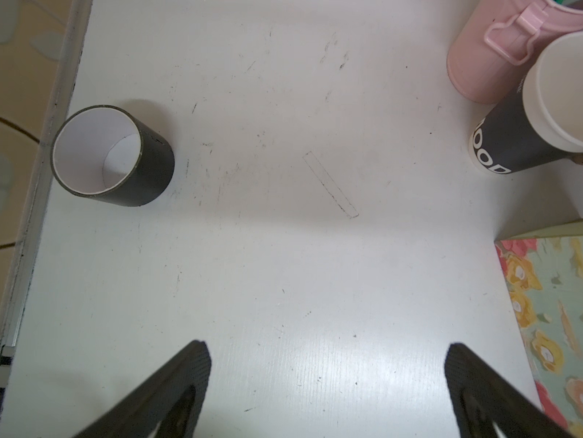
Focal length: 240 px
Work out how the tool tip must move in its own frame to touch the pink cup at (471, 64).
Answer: Right by 15.8 cm; up by 10.9 cm; forward by 24.1 cm
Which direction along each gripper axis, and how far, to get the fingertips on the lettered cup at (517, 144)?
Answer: Right by 17.3 cm; up by 4.6 cm; forward by 16.0 cm
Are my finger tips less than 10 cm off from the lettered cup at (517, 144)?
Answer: No
